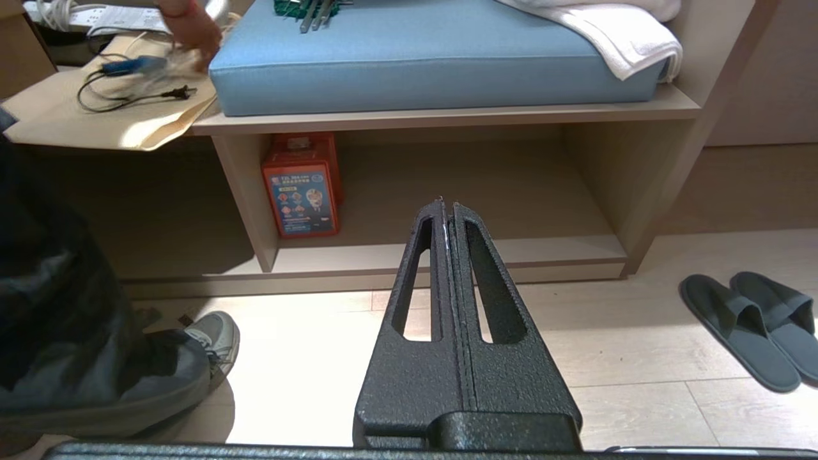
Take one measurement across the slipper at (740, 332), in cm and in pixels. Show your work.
Real size ≈ 10.0 cm
Edges: (726, 347), (761, 313)
Size in pixels = √((761 − 726)² + (347 − 313)²) = 49 px
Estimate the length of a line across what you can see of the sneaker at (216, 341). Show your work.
Real size ≈ 12.5 cm
Edges: (204, 315), (230, 369)
Size in pixels = √((230 − 204)² + (369 − 315)²) = 60 px
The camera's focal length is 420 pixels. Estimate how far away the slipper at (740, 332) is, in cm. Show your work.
Distance from the camera = focal length × real size ÷ size in pixels = 420 × 10.0 ÷ 49 = 85.7 cm
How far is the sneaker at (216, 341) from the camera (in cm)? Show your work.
Distance from the camera = focal length × real size ÷ size in pixels = 420 × 12.5 ÷ 60 = 87.5 cm
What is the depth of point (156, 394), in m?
0.590
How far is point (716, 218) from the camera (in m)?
1.123
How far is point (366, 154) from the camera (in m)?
1.225
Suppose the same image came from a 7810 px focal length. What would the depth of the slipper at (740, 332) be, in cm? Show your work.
Distance from the camera = focal length × real size ÷ size in pixels = 7810 × 10.0 ÷ 49 = 1593.9 cm
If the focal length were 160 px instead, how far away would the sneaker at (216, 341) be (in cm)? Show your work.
Distance from the camera = focal length × real size ÷ size in pixels = 160 × 12.5 ÷ 60 = 33.3 cm
